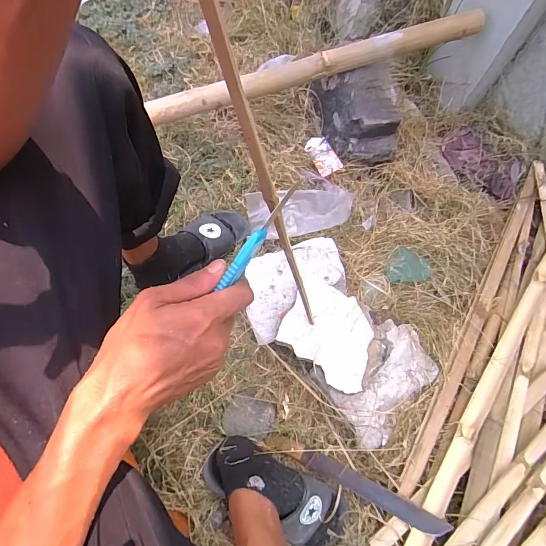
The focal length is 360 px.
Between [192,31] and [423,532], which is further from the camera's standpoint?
[192,31]

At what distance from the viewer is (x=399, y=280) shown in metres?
0.744

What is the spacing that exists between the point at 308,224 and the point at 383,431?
1.344ft

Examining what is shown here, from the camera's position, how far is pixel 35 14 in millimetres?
181

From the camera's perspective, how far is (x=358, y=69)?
76.4cm

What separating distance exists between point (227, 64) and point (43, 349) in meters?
0.281

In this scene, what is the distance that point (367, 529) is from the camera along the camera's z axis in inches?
22.60

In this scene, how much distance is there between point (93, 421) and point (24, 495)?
0.177 ft

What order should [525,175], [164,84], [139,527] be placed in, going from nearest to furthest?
[139,527], [525,175], [164,84]

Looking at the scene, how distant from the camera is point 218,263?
0.907 ft

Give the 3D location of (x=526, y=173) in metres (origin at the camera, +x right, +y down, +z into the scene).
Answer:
(0.573, -0.225, 0.821)

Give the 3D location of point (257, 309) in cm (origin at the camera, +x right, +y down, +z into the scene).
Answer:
(-2.8, 6.5, 64.3)

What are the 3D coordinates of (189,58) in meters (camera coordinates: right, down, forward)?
(-0.215, -0.554, 0.936)

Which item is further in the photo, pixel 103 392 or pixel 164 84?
pixel 164 84

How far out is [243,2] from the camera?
92.1cm

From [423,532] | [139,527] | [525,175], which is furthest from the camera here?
[525,175]

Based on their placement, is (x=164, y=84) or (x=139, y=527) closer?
(x=139, y=527)

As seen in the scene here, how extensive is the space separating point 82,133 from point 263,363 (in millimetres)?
497

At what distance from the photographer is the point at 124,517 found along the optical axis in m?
0.337

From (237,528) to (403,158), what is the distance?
30.95 inches

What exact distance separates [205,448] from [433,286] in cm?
53.2

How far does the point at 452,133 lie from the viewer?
2.944 ft

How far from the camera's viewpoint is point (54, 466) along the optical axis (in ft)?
0.730
